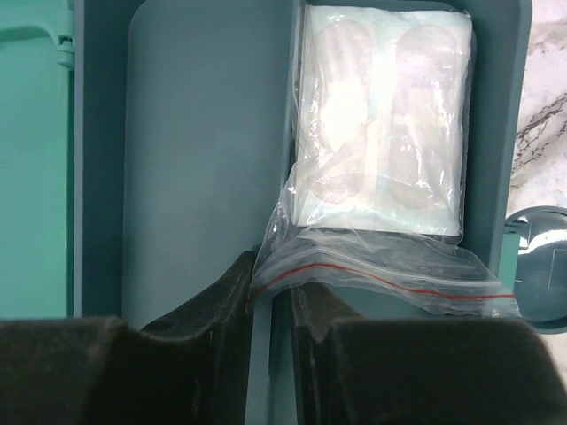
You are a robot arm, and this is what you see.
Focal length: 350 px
Sweeping your gaze up the frame from its lower edge, which would you notice first, the lid seen at (x=540, y=226) or the hinge seen at (x=66, y=19)? the lid
Would it be false to say the hinge seen at (x=66, y=19) is to the left of the lid seen at (x=540, y=226) from the camera's view? no
If I want a cropped picture showing the lid seen at (x=540, y=226) without the hinge seen at (x=66, y=19), should I cut from the right or left side? left
